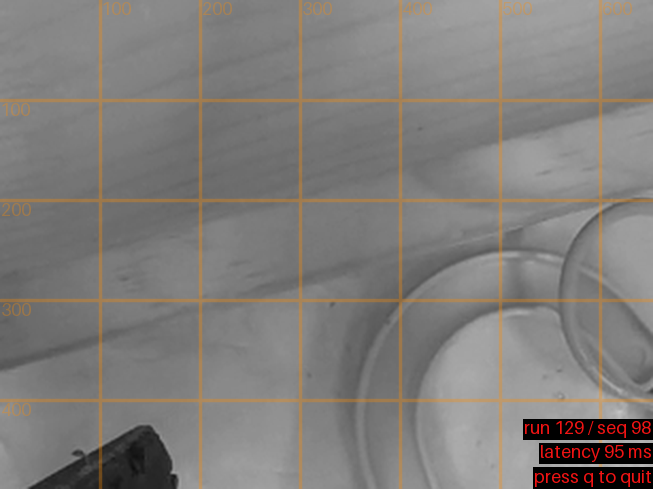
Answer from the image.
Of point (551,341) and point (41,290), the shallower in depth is point (41,290).
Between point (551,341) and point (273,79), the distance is 9.1 cm.
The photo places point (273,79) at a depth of 21.6 cm.
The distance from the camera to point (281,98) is 21.6 cm.
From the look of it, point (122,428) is 21.5 cm from the camera.
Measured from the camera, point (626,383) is 20.7 cm away.
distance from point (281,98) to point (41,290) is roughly 7.7 cm
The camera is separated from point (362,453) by 21.3 cm.
